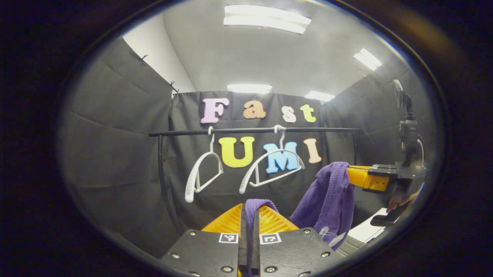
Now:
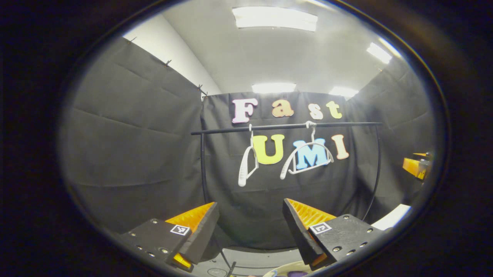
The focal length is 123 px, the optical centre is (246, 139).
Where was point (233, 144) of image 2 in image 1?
[200, 145]
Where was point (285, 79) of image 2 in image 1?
[261, 81]
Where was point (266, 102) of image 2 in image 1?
[238, 102]
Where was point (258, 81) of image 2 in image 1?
[234, 81]
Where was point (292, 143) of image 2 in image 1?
[262, 146]
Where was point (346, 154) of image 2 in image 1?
[319, 158]
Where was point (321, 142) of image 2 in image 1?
[291, 146]
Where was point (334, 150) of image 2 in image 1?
[306, 154]
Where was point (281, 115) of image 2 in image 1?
[252, 117]
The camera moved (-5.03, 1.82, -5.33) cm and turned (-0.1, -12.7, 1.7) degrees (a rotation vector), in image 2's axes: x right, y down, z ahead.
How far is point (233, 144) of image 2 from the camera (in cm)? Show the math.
Same point in image 1: (200, 145)
Lens distortion: small
Without the rotation = (200, 145) rotated by (0.1, 12.7, -1.7) degrees = (229, 145)
Parallax in x = 229 - 233 = -4 px, too small to triangulate
Depth by eye ≈ 112.6 cm
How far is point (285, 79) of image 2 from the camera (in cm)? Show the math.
Same point in image 1: (261, 81)
Lens distortion: too large to triangulate
Depth by eye ≈ 272.7 cm
